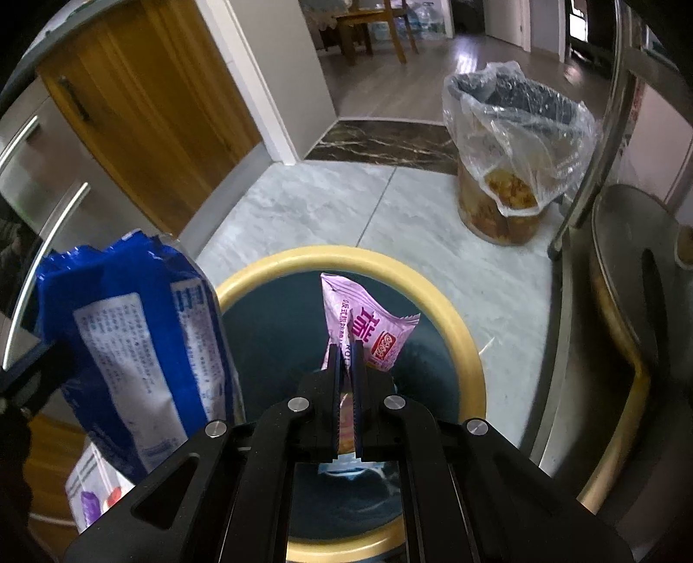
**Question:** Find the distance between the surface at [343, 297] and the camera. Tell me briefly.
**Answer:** Estimated at 13.1cm.

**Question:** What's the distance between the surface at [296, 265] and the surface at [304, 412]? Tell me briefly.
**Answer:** Looks like 17.7cm.

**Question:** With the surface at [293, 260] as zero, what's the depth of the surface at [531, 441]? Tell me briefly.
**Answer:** Close to 6.3cm.

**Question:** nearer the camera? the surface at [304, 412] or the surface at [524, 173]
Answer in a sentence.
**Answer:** I'd say the surface at [304, 412].

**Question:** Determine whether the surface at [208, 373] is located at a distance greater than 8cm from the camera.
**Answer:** yep

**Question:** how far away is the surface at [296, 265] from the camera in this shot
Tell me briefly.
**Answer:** Depth: 23.8cm.

